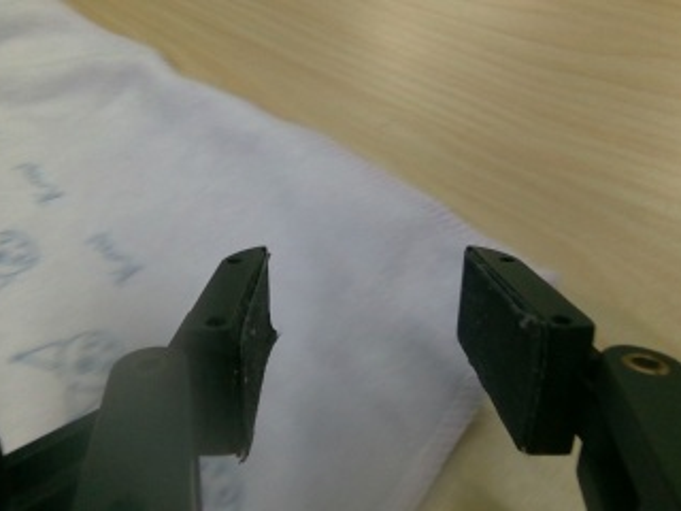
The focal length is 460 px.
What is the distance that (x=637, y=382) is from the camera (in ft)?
0.198

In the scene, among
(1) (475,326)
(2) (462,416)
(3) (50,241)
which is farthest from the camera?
(3) (50,241)

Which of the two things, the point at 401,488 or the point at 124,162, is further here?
the point at 124,162

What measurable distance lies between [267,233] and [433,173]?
0.206 feet

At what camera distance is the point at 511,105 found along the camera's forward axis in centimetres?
18.1

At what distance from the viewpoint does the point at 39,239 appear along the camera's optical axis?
17.0 cm

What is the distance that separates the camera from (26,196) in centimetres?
18.2

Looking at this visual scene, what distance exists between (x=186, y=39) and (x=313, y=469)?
21.0 centimetres

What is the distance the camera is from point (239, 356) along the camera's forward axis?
7.1 centimetres

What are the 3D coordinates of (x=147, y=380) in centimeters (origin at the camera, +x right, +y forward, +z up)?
(-2.7, 6.3, -1.7)

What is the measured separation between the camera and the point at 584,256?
0.470 ft

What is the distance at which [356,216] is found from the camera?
15.9cm

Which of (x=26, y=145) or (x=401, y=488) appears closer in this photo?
(x=401, y=488)

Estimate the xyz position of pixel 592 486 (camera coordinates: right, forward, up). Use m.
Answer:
(0.035, 0.065, -0.032)

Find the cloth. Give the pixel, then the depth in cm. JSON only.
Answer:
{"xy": [35, 160], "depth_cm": 19.3}

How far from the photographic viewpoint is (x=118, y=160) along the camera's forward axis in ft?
0.617

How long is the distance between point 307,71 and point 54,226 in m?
0.123

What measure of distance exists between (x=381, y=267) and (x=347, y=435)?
52mm
